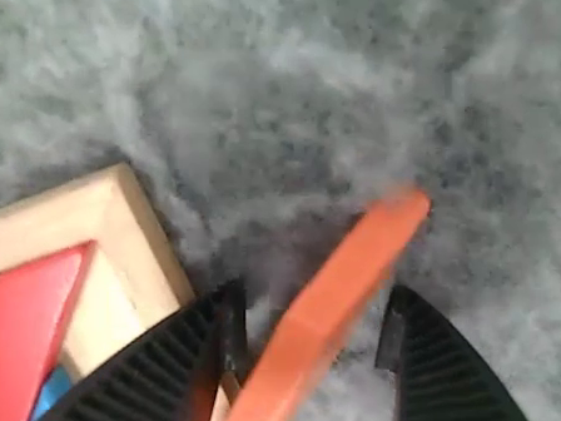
What's the range from the camera to the point at (256, 316) in inches? -> 5 inches
What's the depth to the point at (299, 166) in inches? -> 4 inches
Compare the point at (102, 342) with the point at (410, 19): which one is closer to the camera? -> The point at (410, 19)
I want to know how far the point at (213, 391) is from the camera. Give it in inches. -> 4 inches
Let me check the distance from the point at (299, 166) to the point at (102, 342). Give it in inches. -> 2 inches
What's the camera depth reading for the point at (198, 14) in inches? -> 4 inches
Need depth of the point at (313, 335) from the camera. Give it in inches. -> 4 inches
